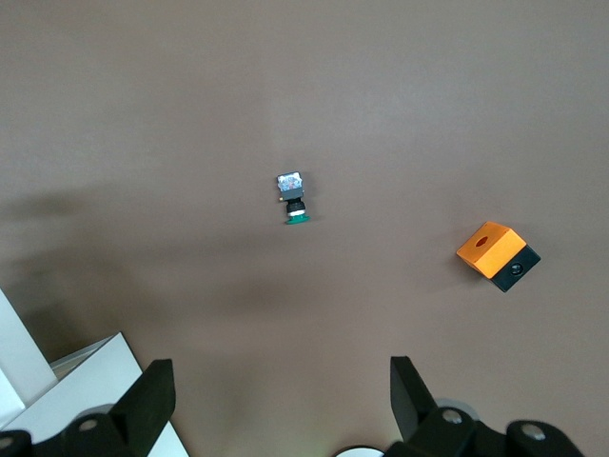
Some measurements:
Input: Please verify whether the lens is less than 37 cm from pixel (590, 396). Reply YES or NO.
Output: NO
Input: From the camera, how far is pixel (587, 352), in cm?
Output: 61.9 cm
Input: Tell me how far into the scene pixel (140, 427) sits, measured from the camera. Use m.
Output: 0.120 m
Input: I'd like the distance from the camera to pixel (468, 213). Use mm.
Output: 586 mm
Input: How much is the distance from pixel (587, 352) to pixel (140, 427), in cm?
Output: 74.3 cm
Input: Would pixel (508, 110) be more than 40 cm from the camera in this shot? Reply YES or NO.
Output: YES
